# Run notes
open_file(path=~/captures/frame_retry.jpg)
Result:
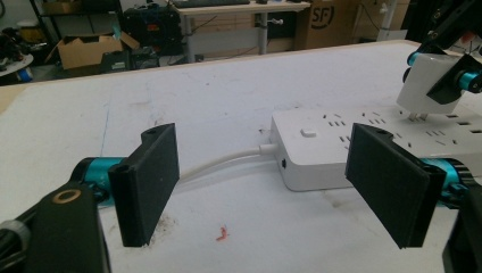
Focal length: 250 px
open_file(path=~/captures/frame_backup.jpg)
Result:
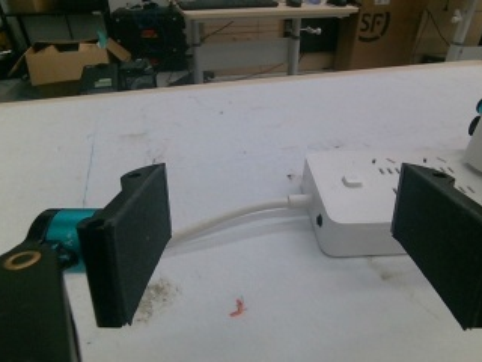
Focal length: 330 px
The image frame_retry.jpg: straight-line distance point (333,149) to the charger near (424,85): 104 millimeters
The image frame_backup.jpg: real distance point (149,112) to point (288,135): 176 millimeters
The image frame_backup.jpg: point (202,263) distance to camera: 210 millimeters
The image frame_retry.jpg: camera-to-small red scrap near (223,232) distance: 177 millimeters
